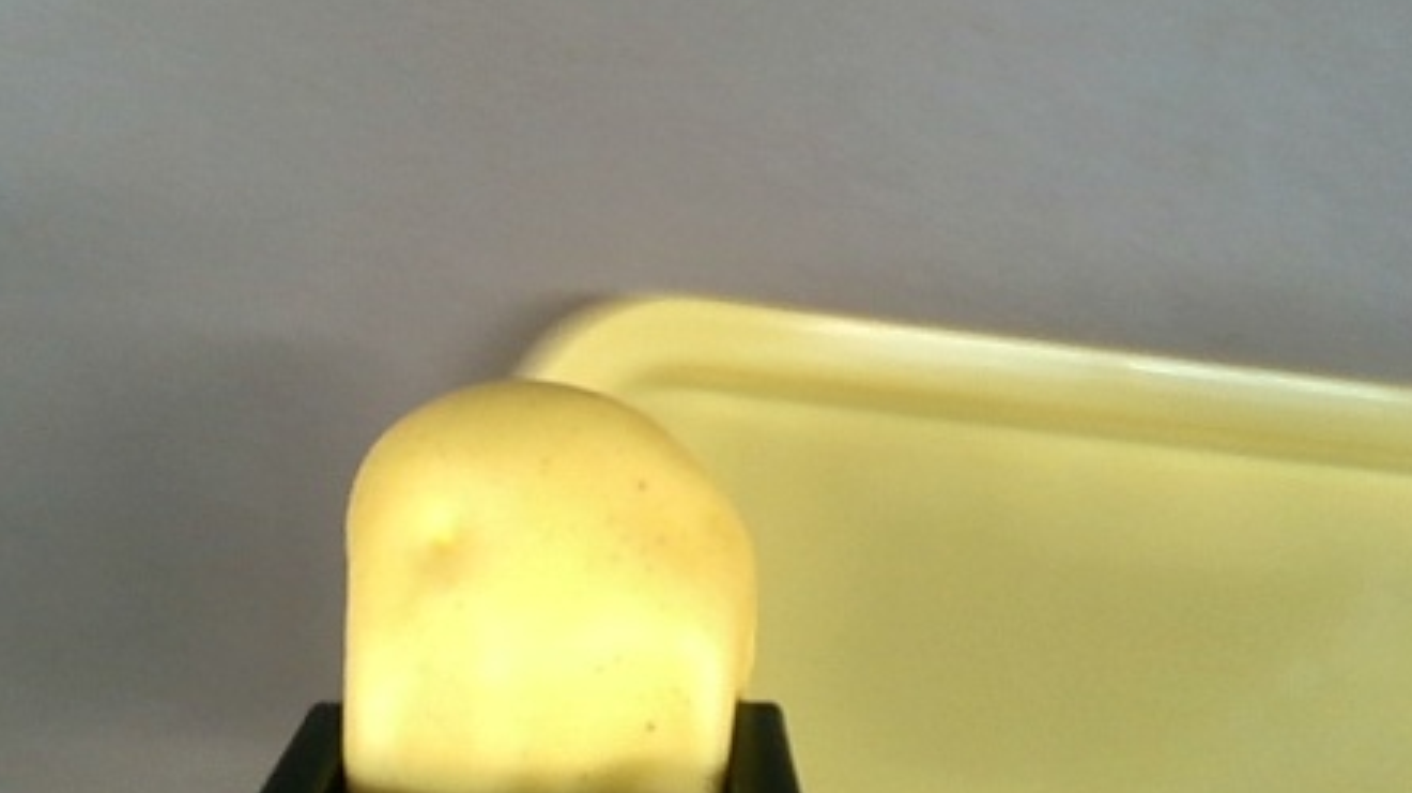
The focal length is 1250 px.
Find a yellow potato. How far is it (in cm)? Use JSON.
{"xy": [543, 634], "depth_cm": 12.9}
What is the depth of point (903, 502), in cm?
30.0
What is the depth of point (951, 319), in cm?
29.5
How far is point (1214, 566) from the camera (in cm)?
30.5
